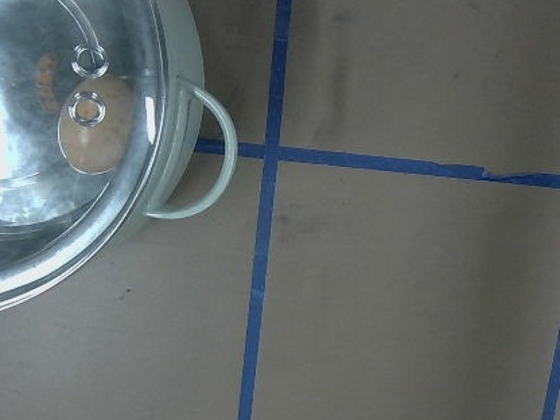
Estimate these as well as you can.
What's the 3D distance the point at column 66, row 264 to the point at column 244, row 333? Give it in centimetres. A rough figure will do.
18 centimetres.

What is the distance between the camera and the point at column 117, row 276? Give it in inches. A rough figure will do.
18 inches.

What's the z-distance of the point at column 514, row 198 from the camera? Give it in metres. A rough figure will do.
0.44 metres.

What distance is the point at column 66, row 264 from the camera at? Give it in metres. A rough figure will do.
0.32 metres.

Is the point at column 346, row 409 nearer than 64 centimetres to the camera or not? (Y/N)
Y.

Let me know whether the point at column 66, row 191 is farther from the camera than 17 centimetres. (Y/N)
Y.

